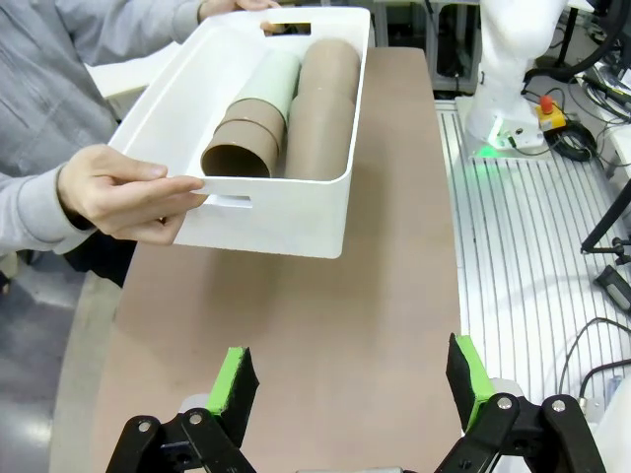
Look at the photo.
### What's the 3D distance the surface at [220, 359] to the surface at [437, 244]? Answer in a sentence.
I'd say 15.7 inches.

### Estimate how far from the lens the surface at [141, 306] is. Tell me briefly.
Estimated at 23.5 inches.

### The surface at [379, 458] and the surface at [326, 36]: which is further from the camera? Answer in a sentence.
It would be the surface at [326, 36].

### Can you estimate how far the surface at [141, 306] is from the surface at [49, 445]? Tell me briefly.
About 62.5 inches apart.

